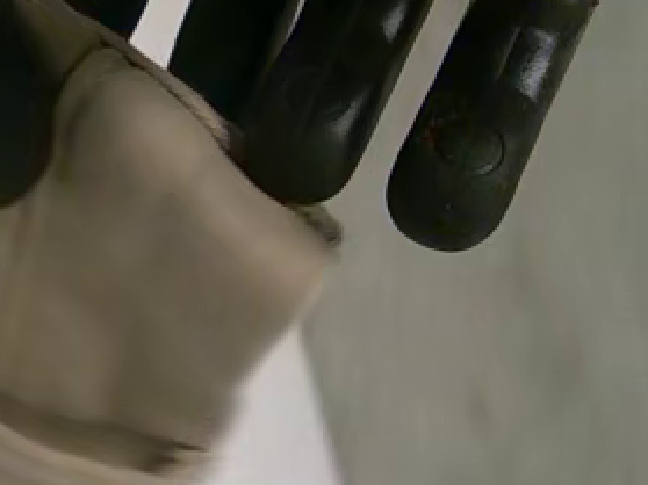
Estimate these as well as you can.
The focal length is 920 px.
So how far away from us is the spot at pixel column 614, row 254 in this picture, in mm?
600 mm

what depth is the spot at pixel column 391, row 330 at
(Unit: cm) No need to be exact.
64 cm

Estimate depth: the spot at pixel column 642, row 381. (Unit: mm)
600 mm

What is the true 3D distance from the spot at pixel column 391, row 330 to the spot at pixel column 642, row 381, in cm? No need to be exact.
15 cm

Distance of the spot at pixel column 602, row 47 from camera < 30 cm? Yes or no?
no

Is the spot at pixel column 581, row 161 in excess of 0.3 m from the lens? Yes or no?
yes

